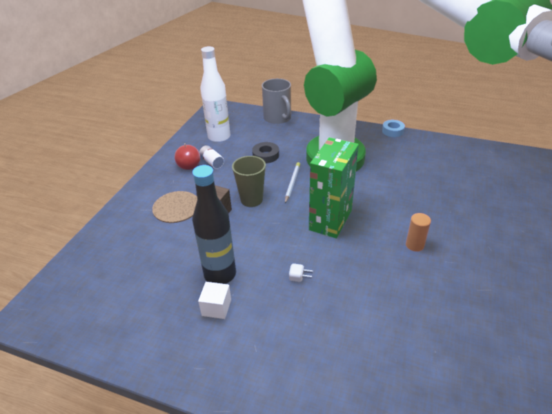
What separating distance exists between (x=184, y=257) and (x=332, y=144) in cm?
35.1

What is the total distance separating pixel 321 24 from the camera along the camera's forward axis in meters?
0.869

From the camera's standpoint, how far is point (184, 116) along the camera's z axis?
112.62 inches

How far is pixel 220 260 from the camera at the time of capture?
0.765m

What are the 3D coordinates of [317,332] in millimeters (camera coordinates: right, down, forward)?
(67, 203, 725)

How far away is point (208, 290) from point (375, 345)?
28.1 centimetres

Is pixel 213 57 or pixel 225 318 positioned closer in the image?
pixel 225 318

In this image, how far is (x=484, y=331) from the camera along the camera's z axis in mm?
718

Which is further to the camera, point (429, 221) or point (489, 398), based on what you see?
point (429, 221)

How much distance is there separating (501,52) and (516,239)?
0.351 m

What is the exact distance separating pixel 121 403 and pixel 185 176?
2.827 ft

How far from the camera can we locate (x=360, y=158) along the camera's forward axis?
1032 millimetres

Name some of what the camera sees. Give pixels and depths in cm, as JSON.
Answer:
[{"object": "block", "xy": [214, 300], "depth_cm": 73.0}, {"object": "mug", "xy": [277, 101], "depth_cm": 117.9}]

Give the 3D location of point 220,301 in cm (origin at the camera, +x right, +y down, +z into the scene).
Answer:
(-9.0, 15.3, 72.8)

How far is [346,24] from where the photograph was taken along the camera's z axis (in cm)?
87.9

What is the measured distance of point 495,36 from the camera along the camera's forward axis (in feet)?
2.532

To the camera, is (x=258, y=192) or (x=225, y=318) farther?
(x=258, y=192)

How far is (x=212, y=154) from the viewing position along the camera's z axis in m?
1.063
